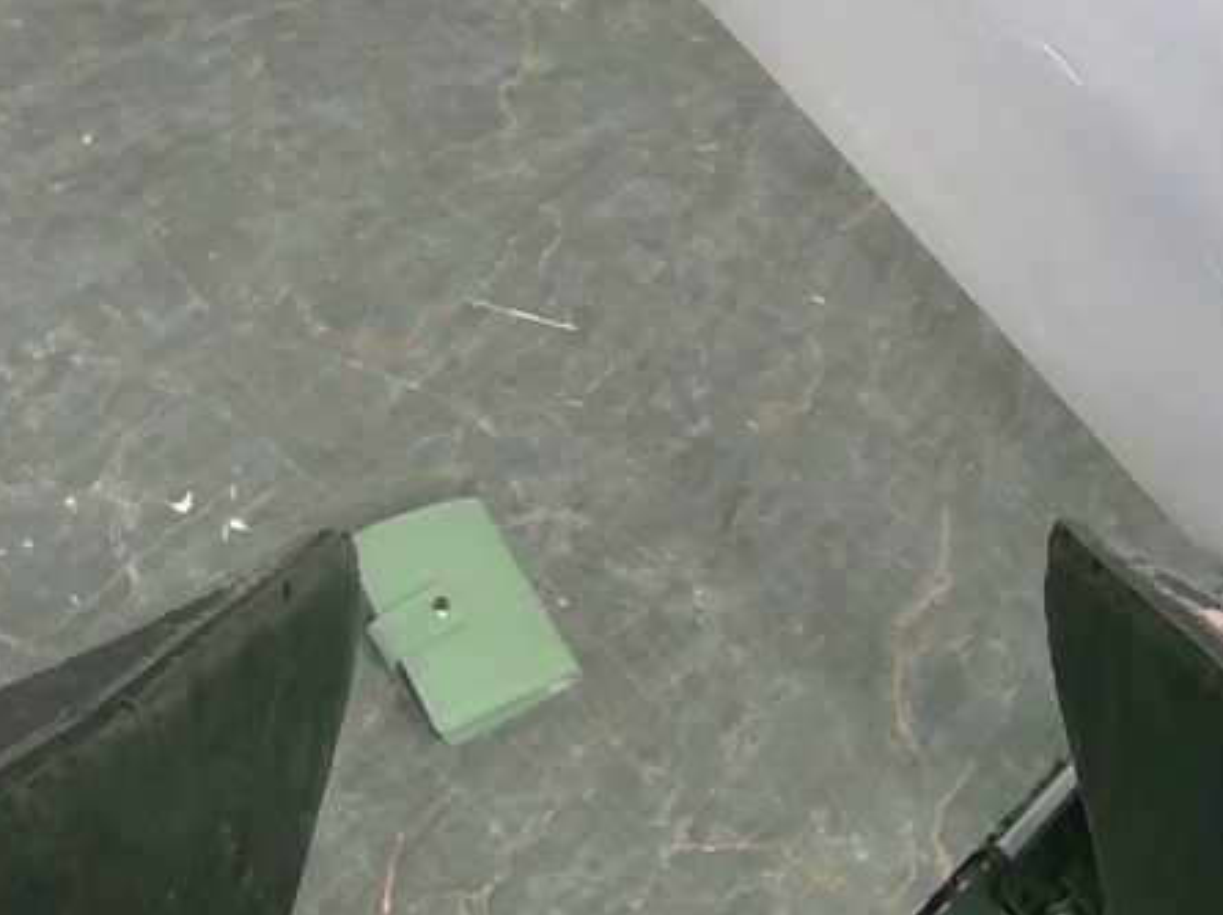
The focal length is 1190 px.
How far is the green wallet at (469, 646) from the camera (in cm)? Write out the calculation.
Real size ≈ 11.0 cm
Edge pixels: (398, 517), (510, 719)
Size in the image = √((510 - 398)² + (719 - 517)²) = 231 px
Depth = focal length × real size / size in the image = 1190 × 11.0 / 231 = 56.7 cm
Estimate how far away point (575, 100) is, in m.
0.85
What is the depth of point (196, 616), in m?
0.11
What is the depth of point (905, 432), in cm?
79.5
